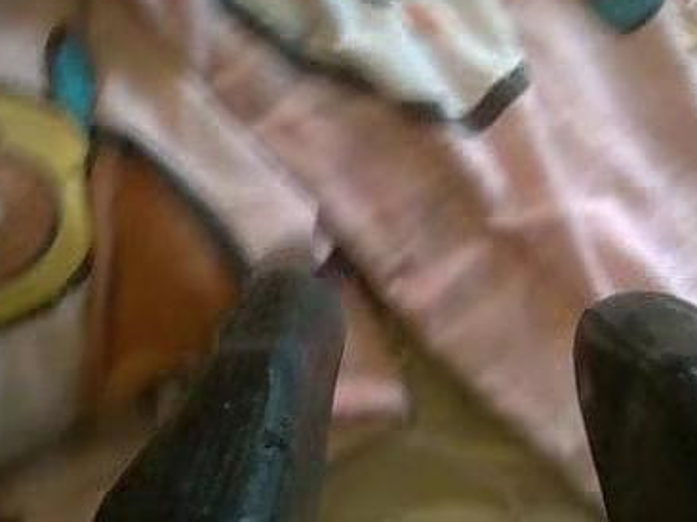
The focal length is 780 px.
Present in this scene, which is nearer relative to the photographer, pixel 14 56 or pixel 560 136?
pixel 14 56

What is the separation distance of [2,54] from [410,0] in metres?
0.16

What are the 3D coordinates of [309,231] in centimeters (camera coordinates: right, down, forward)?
(-1.4, -1.0, 26.6)

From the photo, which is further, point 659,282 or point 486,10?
point 486,10

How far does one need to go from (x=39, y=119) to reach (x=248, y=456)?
0.21m

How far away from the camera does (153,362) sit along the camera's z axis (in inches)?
10.12

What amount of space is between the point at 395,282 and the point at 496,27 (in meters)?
0.13

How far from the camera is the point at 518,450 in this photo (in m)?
0.29

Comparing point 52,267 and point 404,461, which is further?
point 404,461

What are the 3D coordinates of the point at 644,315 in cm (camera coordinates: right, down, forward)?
(3.5, 0.7, 8.9)

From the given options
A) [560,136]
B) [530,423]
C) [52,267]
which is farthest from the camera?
[560,136]

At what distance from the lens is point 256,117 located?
0.27 meters

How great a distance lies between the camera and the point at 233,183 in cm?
25.6

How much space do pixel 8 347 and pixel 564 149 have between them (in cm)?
22.1

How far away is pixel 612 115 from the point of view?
0.33m

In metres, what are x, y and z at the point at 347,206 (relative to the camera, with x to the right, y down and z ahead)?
(-0.001, -0.019, 0.276)

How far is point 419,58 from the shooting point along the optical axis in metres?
0.29

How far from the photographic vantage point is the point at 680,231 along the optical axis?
31.0 centimetres

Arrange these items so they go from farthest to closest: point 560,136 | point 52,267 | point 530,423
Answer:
point 560,136, point 530,423, point 52,267

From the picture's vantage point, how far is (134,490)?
0.06m

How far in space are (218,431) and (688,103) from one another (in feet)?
1.07

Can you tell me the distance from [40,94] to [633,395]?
0.710 ft

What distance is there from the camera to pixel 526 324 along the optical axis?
28.4 cm
